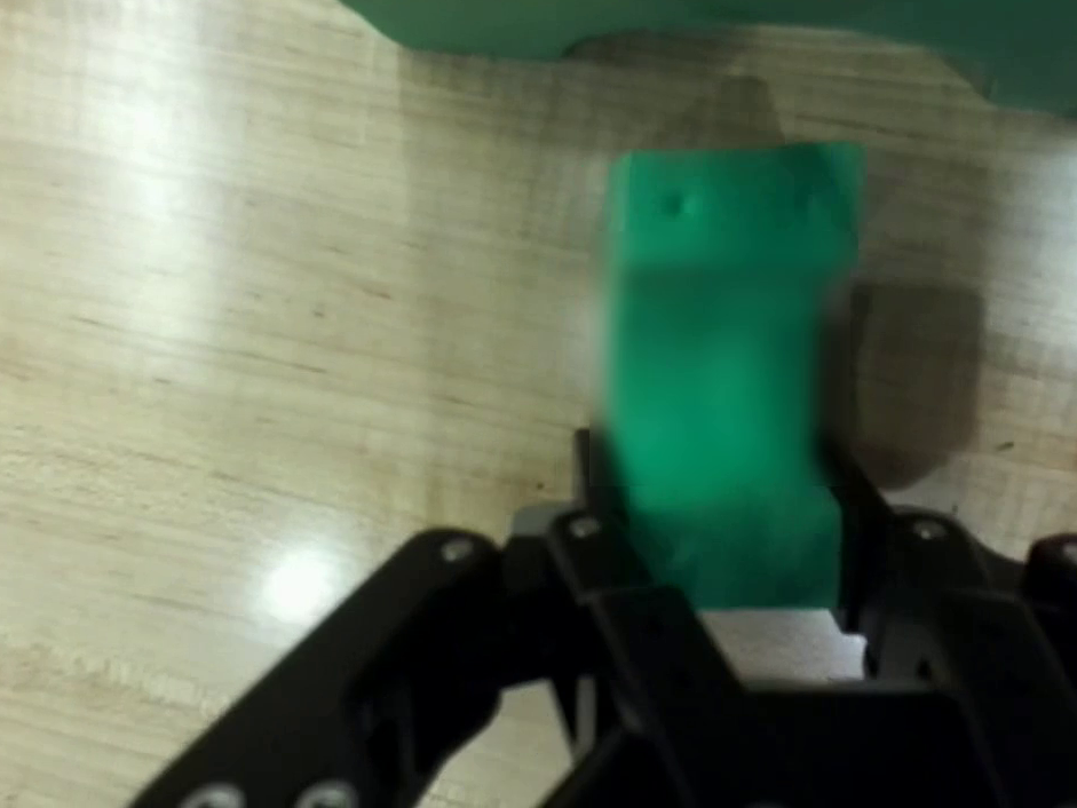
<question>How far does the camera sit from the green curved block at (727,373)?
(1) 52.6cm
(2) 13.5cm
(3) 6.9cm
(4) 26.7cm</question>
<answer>2</answer>
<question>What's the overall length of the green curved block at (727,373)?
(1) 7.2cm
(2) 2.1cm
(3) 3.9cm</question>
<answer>1</answer>
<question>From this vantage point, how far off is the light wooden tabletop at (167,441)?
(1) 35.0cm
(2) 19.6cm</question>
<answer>2</answer>
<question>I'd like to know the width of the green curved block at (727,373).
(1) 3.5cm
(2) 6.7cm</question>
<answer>1</answer>
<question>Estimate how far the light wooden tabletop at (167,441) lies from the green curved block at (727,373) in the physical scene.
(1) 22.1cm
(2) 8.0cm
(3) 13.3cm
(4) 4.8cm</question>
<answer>3</answer>
